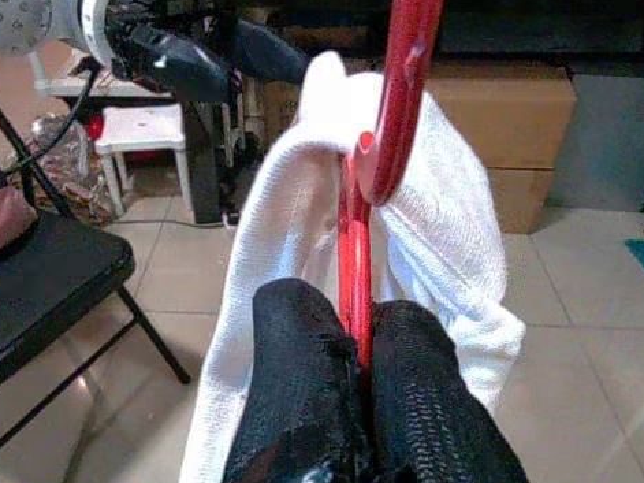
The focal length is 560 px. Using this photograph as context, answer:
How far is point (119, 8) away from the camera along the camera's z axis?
0.964ft

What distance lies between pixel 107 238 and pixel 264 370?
0.946 meters

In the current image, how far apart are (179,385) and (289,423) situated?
1132 mm

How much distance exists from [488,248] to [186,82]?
17.5cm

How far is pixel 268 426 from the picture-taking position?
0.201 ft

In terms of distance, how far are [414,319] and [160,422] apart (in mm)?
1060

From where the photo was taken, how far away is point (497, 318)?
135 mm

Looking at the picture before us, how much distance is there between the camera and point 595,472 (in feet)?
3.197

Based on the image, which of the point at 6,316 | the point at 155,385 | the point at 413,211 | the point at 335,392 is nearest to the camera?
the point at 335,392

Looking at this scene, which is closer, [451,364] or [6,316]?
[451,364]

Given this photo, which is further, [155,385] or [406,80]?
[155,385]

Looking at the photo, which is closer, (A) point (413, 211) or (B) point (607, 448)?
(A) point (413, 211)

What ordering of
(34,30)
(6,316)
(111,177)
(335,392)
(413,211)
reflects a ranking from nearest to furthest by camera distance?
(335,392)
(413,211)
(34,30)
(6,316)
(111,177)

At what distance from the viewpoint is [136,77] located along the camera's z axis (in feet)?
0.966

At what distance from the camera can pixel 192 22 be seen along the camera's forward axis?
1.014ft

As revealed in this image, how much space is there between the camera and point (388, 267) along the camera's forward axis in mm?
144

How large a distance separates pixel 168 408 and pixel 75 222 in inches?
15.65

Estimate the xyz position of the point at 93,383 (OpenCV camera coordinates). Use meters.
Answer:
(-0.476, 0.296, 1.119)

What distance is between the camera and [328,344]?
73 mm

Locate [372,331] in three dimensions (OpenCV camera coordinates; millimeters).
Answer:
(8, 14, 87)

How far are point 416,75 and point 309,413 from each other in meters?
0.041

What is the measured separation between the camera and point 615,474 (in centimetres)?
97.4

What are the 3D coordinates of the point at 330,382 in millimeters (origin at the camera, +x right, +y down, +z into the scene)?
(1, 17, 66)
